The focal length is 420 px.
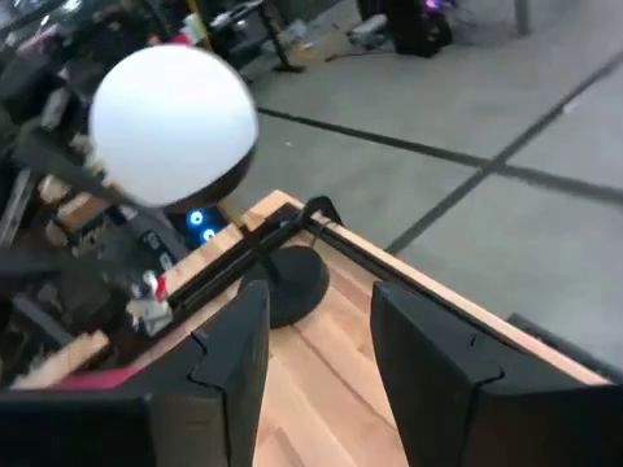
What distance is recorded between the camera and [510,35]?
3.180 metres

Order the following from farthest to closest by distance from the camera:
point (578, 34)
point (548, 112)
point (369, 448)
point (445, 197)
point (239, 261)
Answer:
point (578, 34), point (548, 112), point (445, 197), point (239, 261), point (369, 448)

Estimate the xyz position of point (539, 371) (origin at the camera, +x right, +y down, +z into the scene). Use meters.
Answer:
(0.035, 0.021, 0.066)

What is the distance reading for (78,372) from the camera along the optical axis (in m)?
0.728

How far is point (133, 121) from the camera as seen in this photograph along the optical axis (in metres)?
0.470

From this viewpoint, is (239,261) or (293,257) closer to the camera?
(293,257)

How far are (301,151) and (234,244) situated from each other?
243.8 cm

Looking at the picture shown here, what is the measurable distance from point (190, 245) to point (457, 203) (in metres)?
1.346

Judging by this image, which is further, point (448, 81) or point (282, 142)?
point (282, 142)

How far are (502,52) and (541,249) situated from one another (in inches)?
79.23

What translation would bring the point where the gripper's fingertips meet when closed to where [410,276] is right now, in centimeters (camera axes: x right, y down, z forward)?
(13.0, 4.1, 47.6)

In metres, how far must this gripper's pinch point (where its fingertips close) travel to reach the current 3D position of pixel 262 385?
0.027

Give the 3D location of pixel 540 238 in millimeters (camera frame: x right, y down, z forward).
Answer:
(883, 17, 1678)

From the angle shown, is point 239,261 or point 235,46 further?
point 235,46

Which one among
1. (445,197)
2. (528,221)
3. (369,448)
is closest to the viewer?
(369,448)

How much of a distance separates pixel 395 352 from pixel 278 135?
3619mm

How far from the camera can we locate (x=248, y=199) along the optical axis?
2966 mm

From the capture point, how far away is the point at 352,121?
10.662 ft

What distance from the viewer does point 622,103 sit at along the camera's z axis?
2088 mm

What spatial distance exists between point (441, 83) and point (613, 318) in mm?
2233

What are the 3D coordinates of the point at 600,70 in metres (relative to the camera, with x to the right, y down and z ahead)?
(1.571, -0.889, 2.367)

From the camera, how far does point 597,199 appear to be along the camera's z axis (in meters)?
1.710

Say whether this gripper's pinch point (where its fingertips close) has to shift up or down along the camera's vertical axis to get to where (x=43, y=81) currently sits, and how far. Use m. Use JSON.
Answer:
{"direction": "up", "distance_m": 0.123}

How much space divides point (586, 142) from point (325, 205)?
1.750 metres

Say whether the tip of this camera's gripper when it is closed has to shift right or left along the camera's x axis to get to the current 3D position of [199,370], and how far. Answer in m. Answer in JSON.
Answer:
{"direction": "left", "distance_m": 0.021}

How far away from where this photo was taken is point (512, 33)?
3.193 meters

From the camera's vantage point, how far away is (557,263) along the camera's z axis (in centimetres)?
155.4
